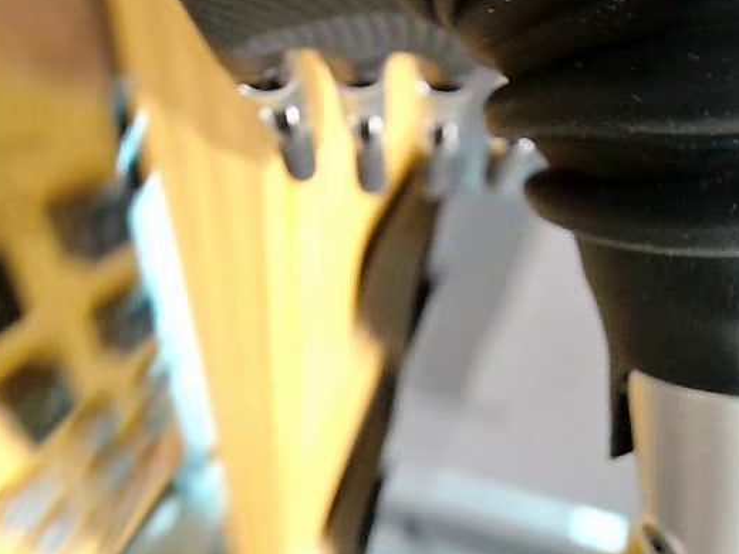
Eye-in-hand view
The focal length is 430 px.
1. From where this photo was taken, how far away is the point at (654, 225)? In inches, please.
Maybe 2.3 in.
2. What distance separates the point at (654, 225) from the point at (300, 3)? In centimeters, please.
It's about 8.2 cm.
